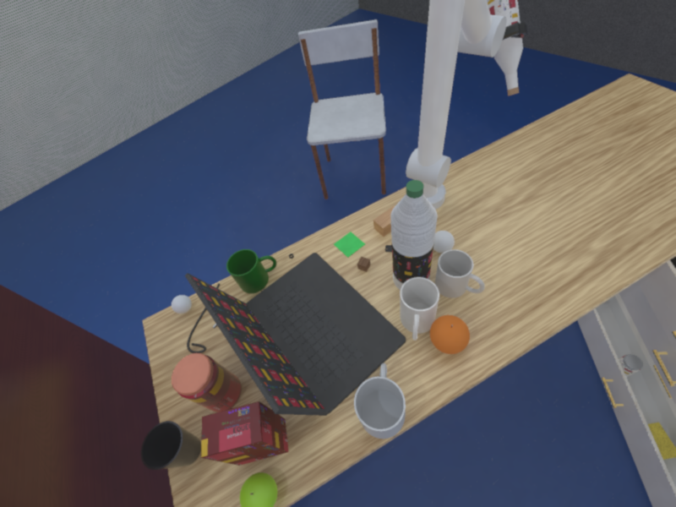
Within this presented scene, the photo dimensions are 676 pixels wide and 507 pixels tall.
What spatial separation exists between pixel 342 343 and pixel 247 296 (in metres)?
0.292

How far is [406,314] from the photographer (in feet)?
2.335

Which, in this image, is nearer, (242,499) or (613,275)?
(242,499)

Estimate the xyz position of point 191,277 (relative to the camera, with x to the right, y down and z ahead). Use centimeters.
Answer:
(-29.4, 4.8, 68.2)

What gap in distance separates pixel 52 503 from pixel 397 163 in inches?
88.78

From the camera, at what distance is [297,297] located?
0.849 m

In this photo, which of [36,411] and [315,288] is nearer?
[36,411]

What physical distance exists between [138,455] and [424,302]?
2.484 ft

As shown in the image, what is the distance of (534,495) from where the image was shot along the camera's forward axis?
1227mm

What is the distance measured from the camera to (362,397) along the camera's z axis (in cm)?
66.9

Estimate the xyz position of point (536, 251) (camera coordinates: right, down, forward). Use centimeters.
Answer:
(48.7, -0.5, 83.7)

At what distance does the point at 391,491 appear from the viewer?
129.7cm

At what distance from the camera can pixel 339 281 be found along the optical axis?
0.857 meters

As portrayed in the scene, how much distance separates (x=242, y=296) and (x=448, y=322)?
0.514 m

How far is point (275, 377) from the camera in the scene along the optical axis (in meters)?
0.602

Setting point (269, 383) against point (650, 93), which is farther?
point (650, 93)

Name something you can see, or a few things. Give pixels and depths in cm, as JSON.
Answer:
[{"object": "ball", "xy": [181, 304], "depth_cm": 85.4}, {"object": "cup", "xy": [168, 445], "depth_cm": 67.5}, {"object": "mug", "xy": [455, 267], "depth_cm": 81.5}, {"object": "laptop", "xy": [304, 336], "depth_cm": 78.4}]

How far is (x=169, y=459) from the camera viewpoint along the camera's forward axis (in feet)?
2.180
